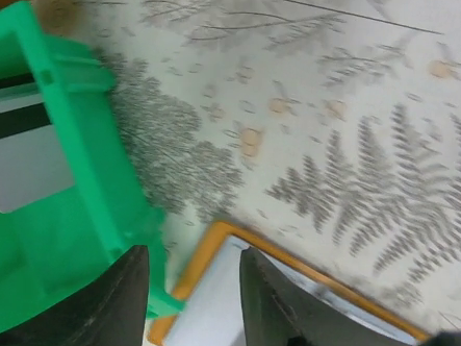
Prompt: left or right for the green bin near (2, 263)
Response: left

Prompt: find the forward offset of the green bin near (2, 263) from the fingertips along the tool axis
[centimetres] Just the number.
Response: 8.0

